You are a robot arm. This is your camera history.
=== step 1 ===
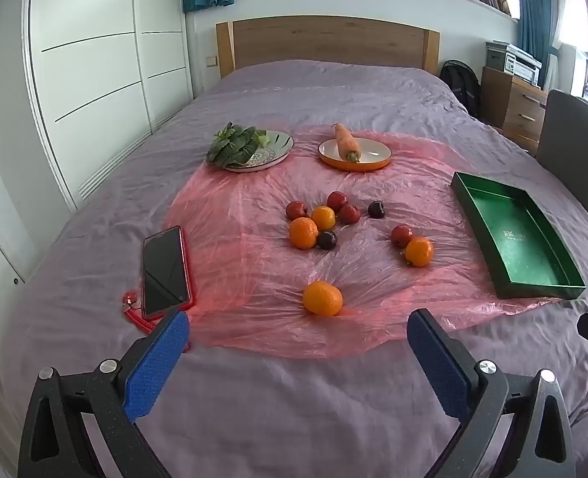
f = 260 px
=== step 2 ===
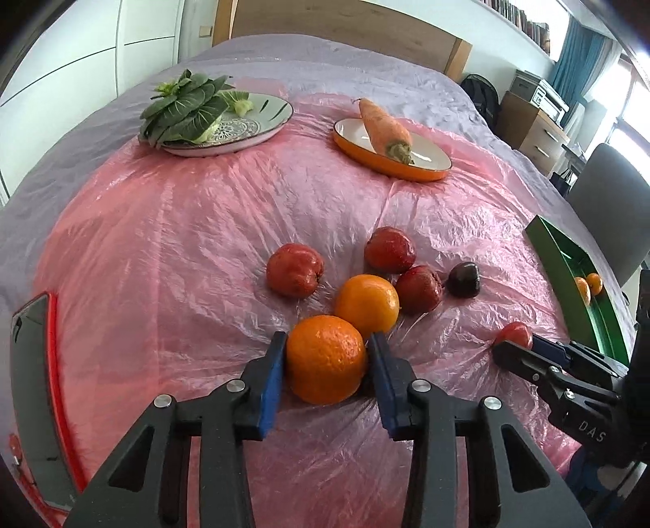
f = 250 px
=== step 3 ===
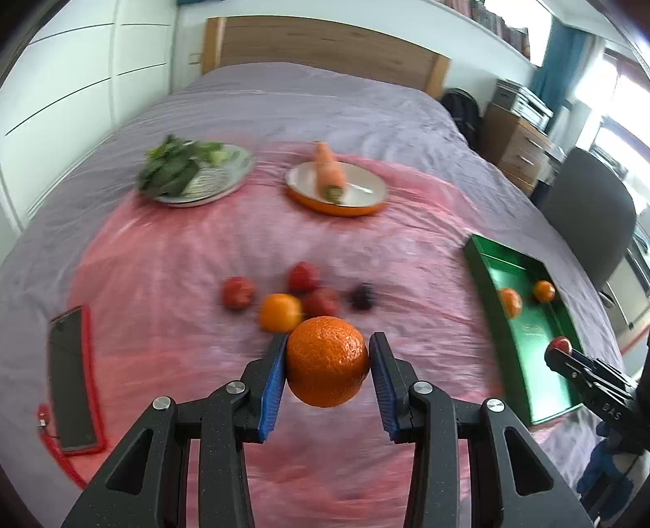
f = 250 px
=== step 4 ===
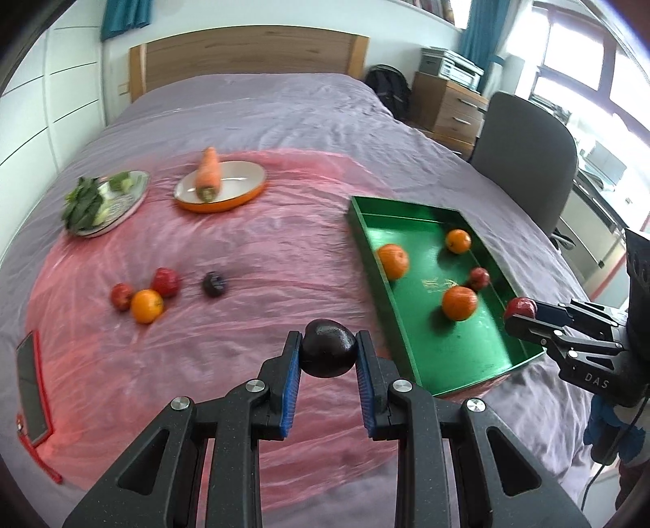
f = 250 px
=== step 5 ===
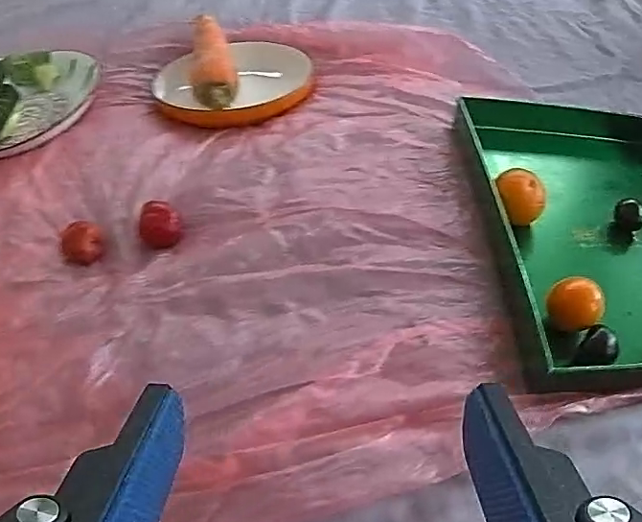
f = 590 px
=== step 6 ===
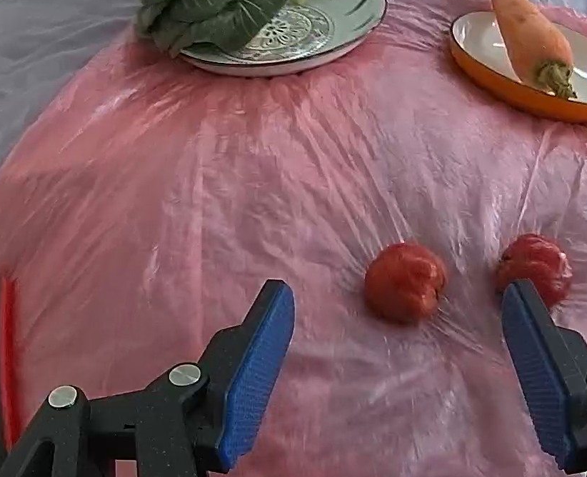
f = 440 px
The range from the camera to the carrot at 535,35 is 261 millimetres.
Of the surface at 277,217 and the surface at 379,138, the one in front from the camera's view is the surface at 277,217.
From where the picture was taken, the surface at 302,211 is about 200 millimetres away.
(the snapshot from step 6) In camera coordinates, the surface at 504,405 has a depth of 143 millimetres.
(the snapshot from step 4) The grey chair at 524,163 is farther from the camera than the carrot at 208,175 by 180 millimetres.
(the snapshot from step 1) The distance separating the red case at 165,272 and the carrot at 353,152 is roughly 424 millimetres.
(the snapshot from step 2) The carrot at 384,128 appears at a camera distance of 258 millimetres.
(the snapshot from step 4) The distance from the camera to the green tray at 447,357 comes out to 241 millimetres.
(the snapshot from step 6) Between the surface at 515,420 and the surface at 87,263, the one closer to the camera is the surface at 515,420.
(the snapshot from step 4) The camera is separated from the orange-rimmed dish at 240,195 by 358 millimetres.
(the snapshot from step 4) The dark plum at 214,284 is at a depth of 250 millimetres.
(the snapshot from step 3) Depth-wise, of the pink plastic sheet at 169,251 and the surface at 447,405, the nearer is the surface at 447,405.
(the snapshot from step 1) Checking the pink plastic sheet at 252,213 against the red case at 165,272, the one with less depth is the red case.
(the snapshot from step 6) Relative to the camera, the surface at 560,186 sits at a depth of 212 millimetres.
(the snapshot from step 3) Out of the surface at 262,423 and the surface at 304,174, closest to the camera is the surface at 262,423.
